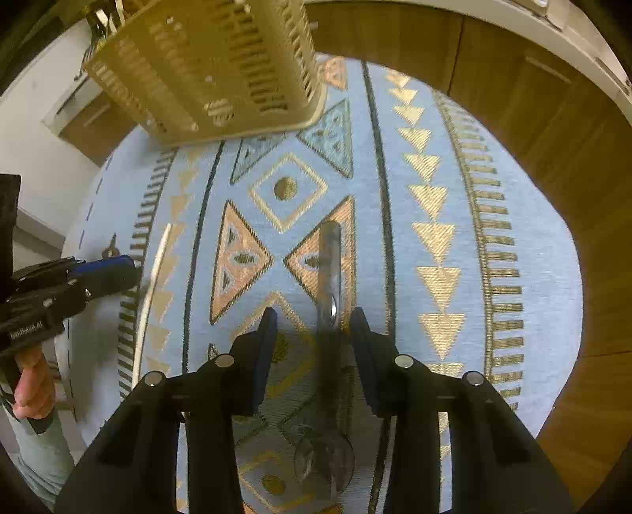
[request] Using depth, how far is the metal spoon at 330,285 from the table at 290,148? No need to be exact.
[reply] 109 mm
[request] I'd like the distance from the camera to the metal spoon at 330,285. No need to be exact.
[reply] 137 mm
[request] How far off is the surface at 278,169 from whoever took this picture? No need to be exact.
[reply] 169 mm
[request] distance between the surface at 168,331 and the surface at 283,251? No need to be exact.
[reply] 107 mm
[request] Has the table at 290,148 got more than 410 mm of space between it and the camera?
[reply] No
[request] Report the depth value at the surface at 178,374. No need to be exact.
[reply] 139 mm
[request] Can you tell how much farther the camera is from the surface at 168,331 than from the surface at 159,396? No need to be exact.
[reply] 94 mm
